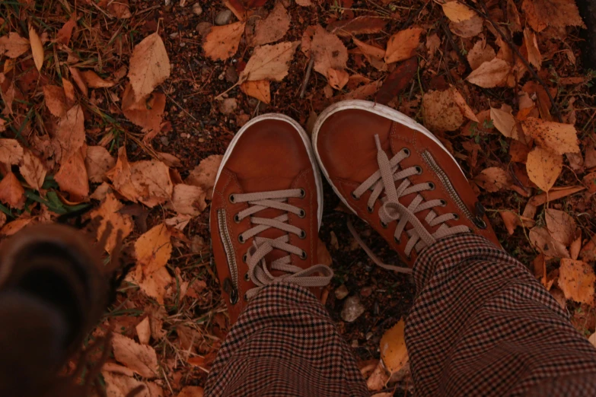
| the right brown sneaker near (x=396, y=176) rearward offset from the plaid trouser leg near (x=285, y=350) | 3.6 inches |
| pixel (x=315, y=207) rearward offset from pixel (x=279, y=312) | 4.2 inches |
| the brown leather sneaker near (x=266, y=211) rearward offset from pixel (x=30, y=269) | 8.7 inches |
